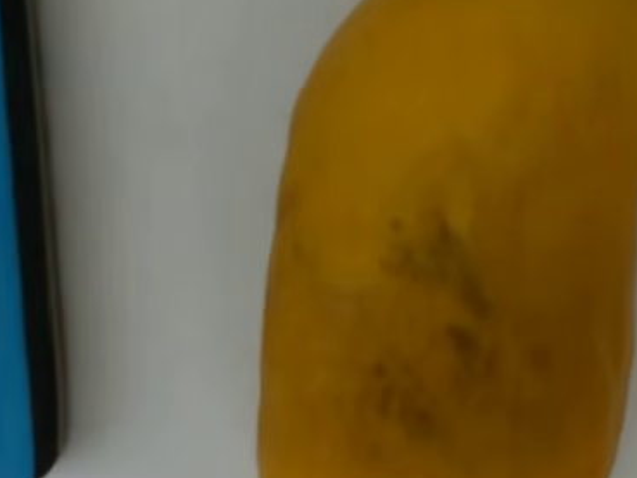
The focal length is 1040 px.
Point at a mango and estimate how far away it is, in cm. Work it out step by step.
Position in the image: (447, 332)
Edge pixels: (272, 256), (632, 299)
Size in the image = sqrt((632 - 272)^2 + (299 - 256)^2) = 363 px
Physical size ≈ 5.6 cm
Distance = focal length * physical size / size in the image = 1040 * 5.6 / 363 = 16.0 cm
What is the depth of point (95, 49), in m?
0.195
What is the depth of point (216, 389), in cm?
20.8
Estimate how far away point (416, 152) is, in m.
0.149
